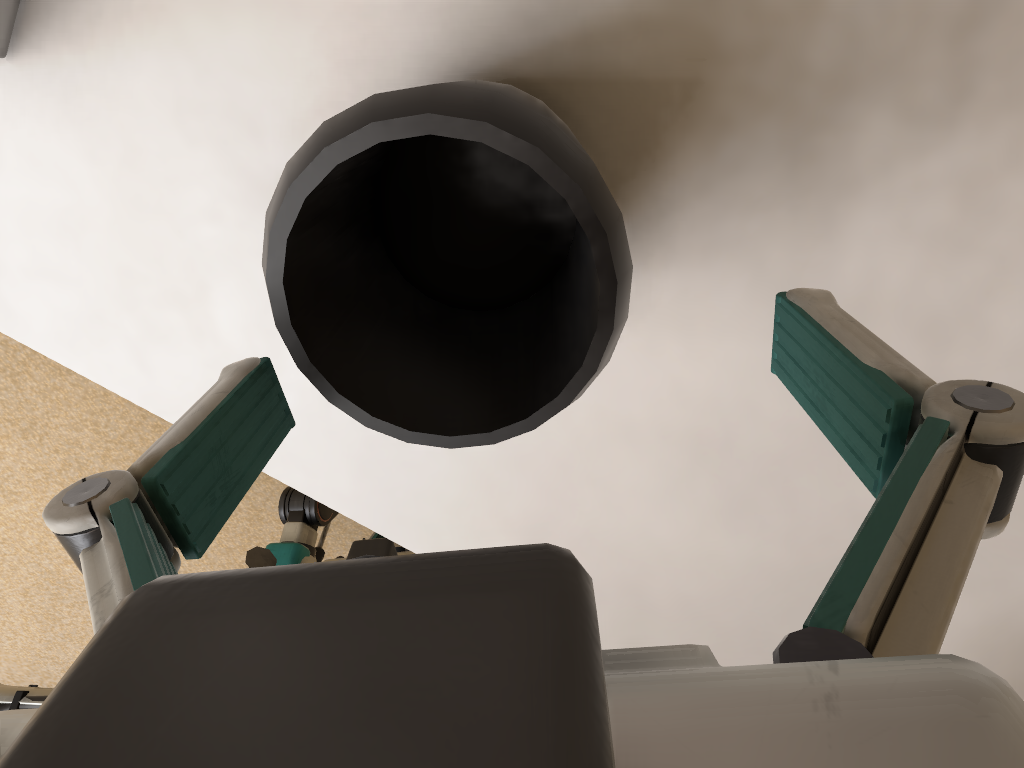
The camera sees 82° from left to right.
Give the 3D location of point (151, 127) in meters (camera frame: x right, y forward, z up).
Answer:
(-0.140, 0.227, 0.099)

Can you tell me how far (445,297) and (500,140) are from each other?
0.117m

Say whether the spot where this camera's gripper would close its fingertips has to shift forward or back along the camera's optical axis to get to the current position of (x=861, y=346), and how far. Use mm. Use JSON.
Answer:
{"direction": "back", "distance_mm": 47}

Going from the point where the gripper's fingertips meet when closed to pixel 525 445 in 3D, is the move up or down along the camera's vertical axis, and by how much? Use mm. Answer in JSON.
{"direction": "down", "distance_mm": 37}

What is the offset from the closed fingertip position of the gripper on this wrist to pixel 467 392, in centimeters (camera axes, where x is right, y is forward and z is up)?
(-1.5, 0.7, -0.9)

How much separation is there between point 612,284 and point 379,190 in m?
0.118

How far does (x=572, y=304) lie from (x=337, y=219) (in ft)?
0.247

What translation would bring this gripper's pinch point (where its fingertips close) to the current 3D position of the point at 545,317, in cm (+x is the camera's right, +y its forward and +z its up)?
(1.0, 3.1, 1.7)

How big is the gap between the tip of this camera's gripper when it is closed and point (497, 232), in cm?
7.1

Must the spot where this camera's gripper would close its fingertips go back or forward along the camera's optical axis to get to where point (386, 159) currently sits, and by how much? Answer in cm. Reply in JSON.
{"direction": "forward", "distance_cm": 3.8}

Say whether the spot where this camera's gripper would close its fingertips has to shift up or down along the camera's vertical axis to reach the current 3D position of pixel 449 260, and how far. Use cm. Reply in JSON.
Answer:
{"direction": "up", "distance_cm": 4.1}

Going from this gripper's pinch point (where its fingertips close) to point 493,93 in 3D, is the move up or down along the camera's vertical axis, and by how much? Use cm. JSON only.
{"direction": "up", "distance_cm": 5.6}

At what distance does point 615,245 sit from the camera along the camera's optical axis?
13.5 centimetres

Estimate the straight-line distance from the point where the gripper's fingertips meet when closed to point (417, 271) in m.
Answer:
0.079

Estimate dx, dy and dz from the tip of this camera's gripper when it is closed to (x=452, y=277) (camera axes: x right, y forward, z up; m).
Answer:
(-0.025, 0.059, 0.035)

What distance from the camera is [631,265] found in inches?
5.66

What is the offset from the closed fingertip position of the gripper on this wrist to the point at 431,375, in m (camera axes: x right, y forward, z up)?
(-0.027, 0.014, -0.004)

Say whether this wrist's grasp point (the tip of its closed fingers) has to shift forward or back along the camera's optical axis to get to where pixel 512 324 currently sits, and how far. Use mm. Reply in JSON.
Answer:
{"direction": "forward", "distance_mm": 45}

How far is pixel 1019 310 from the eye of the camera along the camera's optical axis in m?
0.250

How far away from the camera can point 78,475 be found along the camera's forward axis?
4.176 ft
